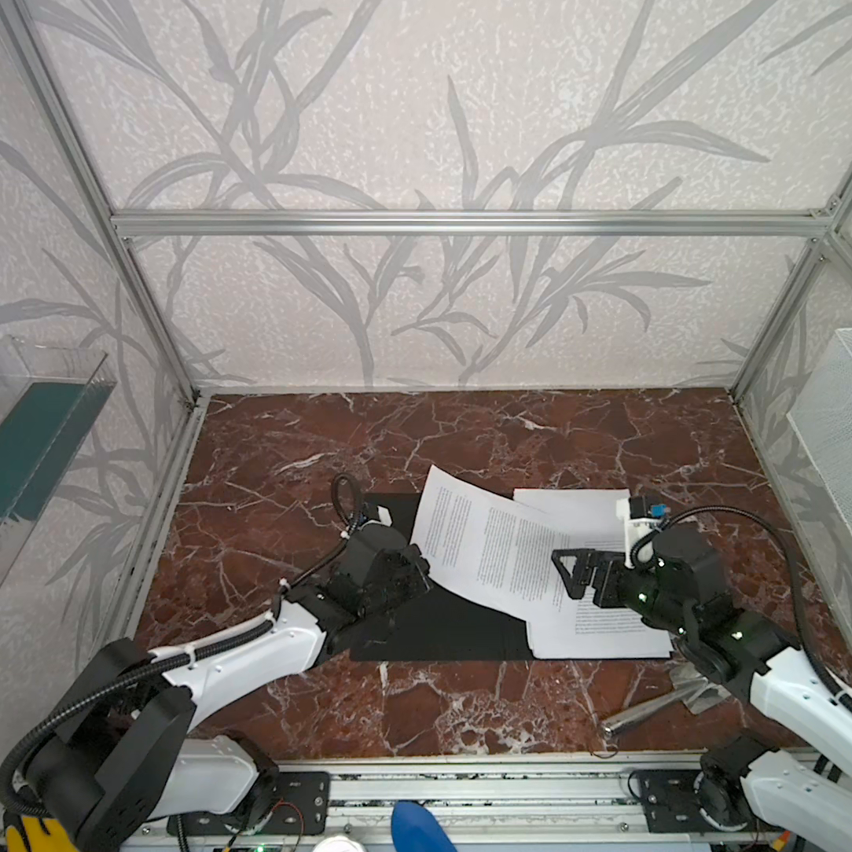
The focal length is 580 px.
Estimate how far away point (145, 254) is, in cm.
101.6
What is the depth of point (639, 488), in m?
1.085
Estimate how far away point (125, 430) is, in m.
1.047
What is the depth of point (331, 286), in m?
1.078
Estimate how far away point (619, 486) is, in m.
1.093
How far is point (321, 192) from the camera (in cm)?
94.4
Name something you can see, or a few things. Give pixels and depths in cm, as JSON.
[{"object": "blue trowel", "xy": [426, 849], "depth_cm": 71.9}]
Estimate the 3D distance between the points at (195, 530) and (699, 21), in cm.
108.9
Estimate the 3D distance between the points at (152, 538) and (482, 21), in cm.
97.1
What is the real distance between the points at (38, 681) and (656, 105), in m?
1.223
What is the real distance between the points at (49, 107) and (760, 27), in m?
0.975
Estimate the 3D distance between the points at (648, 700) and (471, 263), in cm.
77.1
